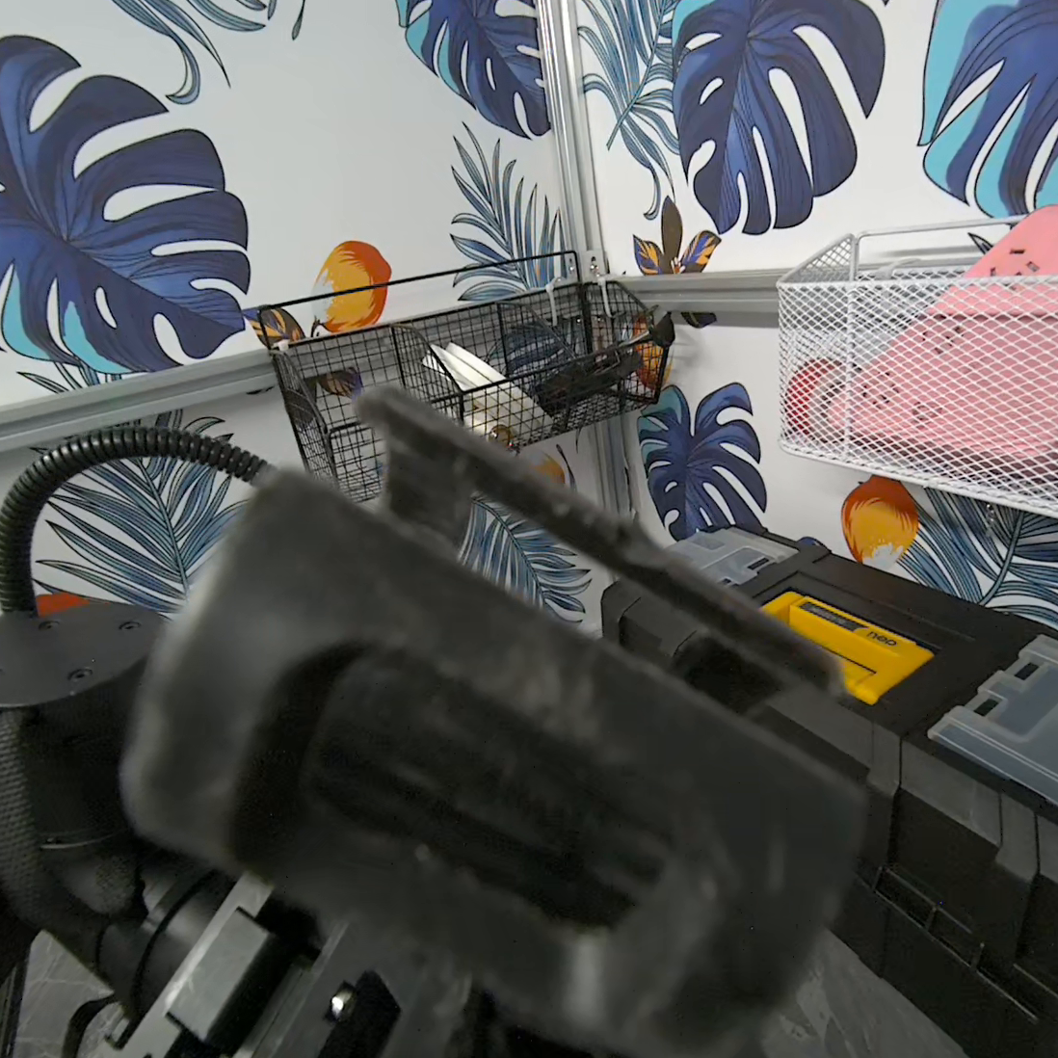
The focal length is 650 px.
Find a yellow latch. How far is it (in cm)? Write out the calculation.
Location: (879, 655)
Edges: (767, 602), (903, 679)
Apparent size = sqrt((903 - 767)**2 + (679 - 602)**2) = 156 px
Physical size ~ 11.6 cm
Distance = focal length * physical size / apparent size = 650 * 11.6 / 156 = 48.3 cm
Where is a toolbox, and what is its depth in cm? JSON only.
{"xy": [1045, 763], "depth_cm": 33.8}
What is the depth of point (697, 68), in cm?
56.6
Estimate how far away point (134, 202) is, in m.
0.545
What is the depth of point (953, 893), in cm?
35.1
